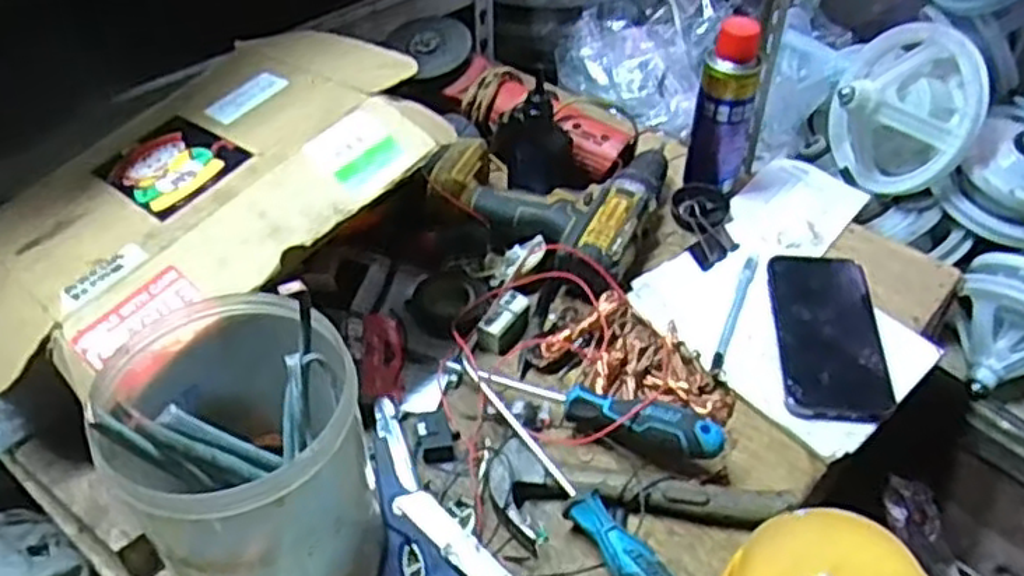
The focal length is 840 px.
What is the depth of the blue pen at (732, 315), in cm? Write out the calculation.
Edge pixels: (754, 254), (712, 374)
Real size across the view ≈ 10.7 cm
Apparent size = sqrt((754 - 712)^2 + (374 - 254)^2) = 127 px
Depth = focal length * real size / apparent size = 840 * 10.7 / 127 = 70.8 cm
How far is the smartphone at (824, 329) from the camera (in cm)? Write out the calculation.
Edge pixels: (820, 257), (843, 421)
Real size across the view ≈ 13.3 cm
Apparent size = sqrt((843 - 820)^2 + (421 - 257)^2) = 166 px
Depth = focal length * real size / apparent size = 840 * 13.3 / 166 = 67.3 cm
